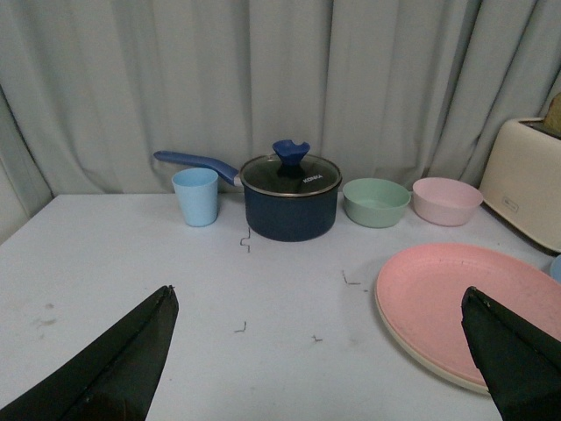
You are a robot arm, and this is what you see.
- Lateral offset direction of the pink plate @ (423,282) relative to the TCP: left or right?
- The answer is right.
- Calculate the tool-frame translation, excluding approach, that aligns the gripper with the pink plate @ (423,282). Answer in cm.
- Move 19cm to the right and 25cm down.
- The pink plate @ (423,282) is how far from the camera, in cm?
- Somewhere near 48cm.
